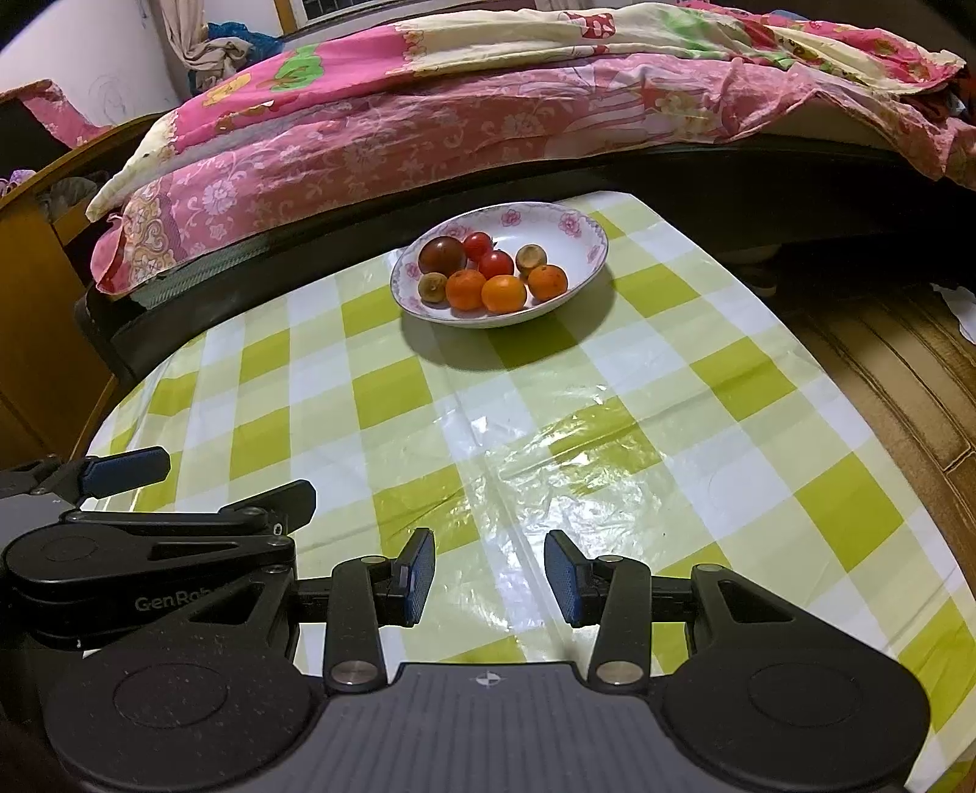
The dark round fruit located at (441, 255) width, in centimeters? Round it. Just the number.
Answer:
4
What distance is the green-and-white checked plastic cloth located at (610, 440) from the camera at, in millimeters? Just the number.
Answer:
264
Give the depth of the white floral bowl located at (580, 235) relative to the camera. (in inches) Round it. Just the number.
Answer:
15
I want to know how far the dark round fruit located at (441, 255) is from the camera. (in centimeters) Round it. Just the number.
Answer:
36
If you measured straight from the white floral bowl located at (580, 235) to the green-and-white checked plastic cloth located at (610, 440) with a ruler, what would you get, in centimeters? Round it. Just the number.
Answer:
21
